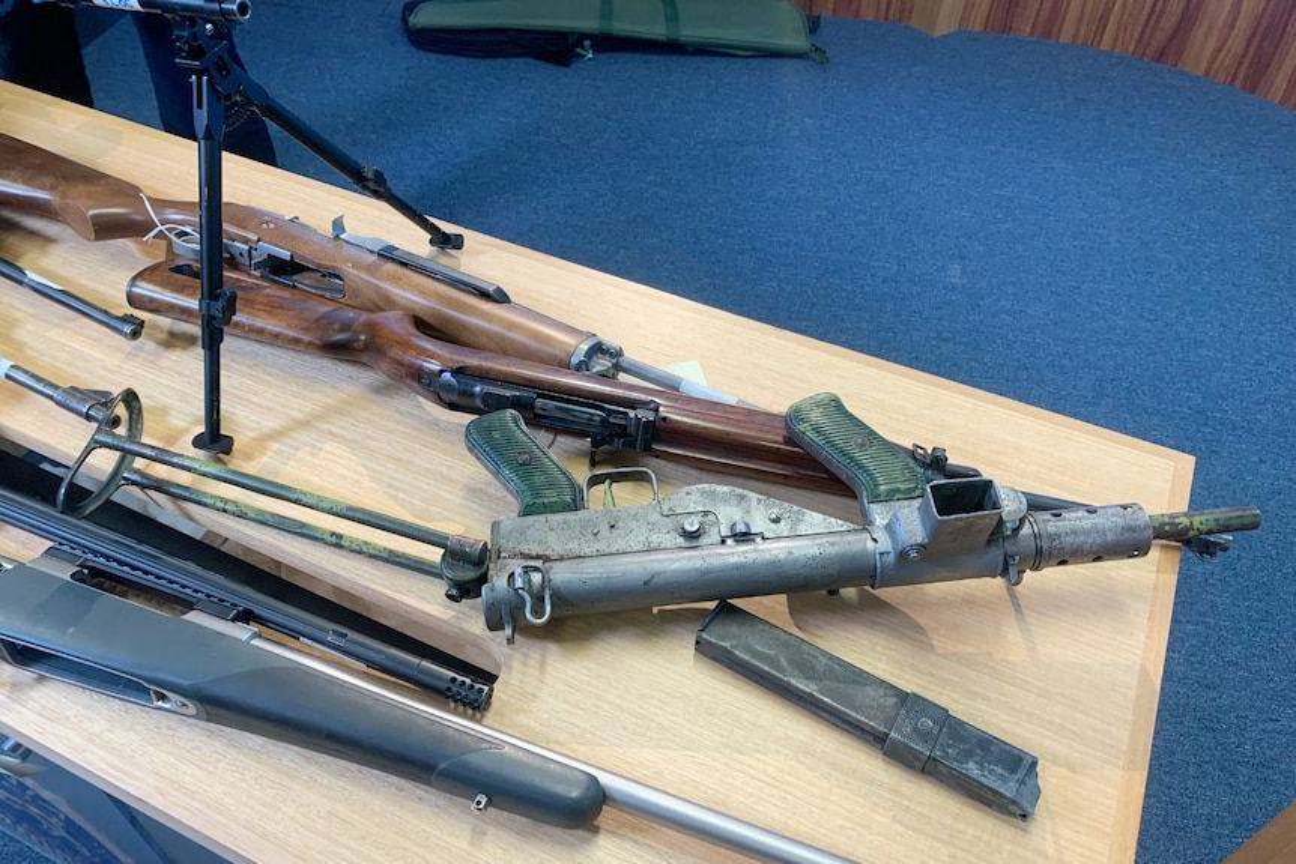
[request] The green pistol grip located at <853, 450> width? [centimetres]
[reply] 4.1 centimetres, roughly.
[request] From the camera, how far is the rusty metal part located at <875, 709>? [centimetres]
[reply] 82.8 centimetres.
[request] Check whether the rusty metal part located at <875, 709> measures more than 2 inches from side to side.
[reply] No
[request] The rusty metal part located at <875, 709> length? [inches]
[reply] My estimate is 9.5 inches.
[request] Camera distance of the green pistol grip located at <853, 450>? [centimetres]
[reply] The camera is 89.1 centimetres from the green pistol grip located at <853, 450>.
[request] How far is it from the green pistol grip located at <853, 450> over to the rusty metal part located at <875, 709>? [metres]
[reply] Straight line: 0.178 metres.
